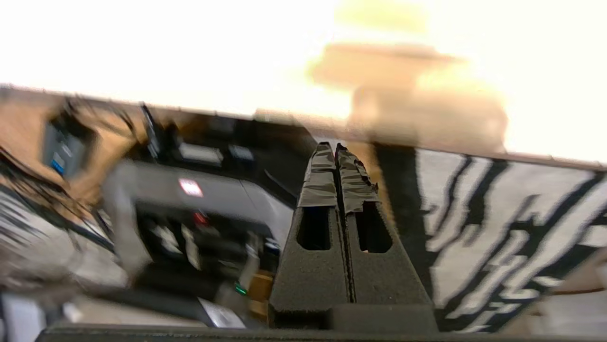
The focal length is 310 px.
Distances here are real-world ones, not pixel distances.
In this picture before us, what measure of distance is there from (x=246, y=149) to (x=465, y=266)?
2.393 ft

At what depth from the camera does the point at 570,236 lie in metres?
0.723

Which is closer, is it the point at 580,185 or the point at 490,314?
the point at 580,185

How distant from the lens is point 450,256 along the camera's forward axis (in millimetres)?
858

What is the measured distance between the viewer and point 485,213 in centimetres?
73.9

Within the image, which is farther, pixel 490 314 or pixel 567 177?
pixel 490 314

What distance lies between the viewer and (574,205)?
2.210 ft

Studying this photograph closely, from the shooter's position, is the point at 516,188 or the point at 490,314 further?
the point at 490,314

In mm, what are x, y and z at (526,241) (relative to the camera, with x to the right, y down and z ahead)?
(560, 172, 764)

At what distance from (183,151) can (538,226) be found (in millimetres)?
813

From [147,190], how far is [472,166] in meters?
0.656

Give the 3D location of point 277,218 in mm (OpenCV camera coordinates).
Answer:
(-46, 73, 499)

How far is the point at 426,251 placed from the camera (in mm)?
861

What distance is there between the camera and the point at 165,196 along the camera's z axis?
1.708ft

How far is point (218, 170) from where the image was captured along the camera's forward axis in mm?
496

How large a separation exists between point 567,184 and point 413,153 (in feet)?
1.094

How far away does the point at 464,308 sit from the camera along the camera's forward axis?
39.29 inches

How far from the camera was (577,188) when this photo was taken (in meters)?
0.649

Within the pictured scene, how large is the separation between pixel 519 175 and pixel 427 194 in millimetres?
196

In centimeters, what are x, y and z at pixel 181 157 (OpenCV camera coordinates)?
(-20.9, -2.7, 51.2)

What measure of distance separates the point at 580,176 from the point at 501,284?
411mm
